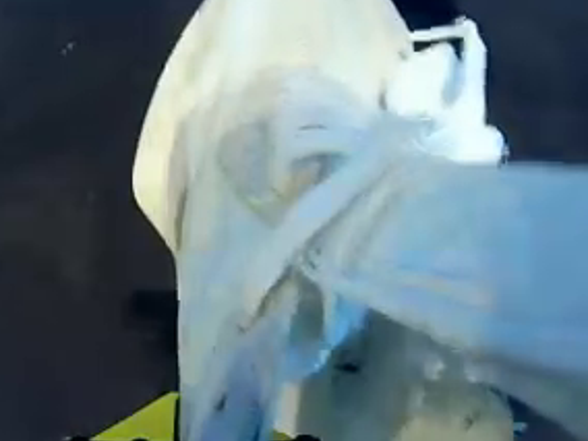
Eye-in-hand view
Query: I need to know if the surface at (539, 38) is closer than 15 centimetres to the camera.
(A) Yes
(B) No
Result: (B)
